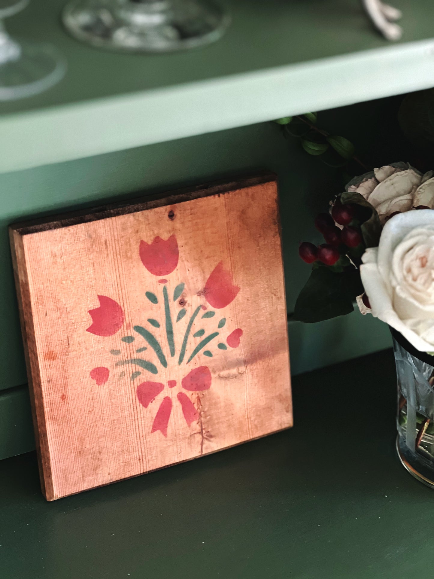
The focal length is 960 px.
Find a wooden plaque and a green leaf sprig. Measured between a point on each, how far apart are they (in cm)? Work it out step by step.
Wooden plaque: at (153, 331), depth: about 66.1 cm
Green leaf sprig: at (319, 140), depth: about 67.7 cm
Gap in the image plane: about 17.7 cm
Depth gap = 67.7 - 66.1 = 1.6 cm
Straight-line distance = sqrt(gap in the image plane^2 + depth gap^2) = sqrt(17.7^2 + 1.6^2) = 17.8 cm
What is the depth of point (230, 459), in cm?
70.4
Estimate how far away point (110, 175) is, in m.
0.640
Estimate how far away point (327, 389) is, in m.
0.766
